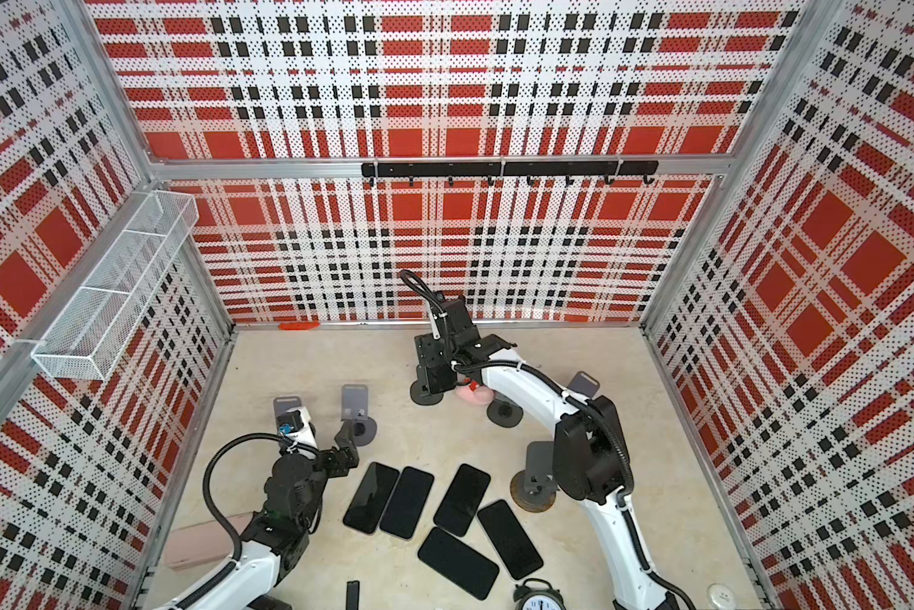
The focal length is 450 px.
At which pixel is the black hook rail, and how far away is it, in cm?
(410, 170), 89.4 cm
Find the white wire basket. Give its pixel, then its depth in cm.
(85, 339), 69.5 cm
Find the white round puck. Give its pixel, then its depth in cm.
(719, 595), 79.3 cm
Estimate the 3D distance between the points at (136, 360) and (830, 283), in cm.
125.4
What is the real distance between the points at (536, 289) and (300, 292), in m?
0.644
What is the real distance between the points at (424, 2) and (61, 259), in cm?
70.7
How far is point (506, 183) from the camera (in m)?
0.967
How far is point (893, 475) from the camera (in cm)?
63.0
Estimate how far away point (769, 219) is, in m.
0.848
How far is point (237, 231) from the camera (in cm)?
105.1
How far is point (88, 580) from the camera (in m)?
0.760
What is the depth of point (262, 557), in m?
0.590
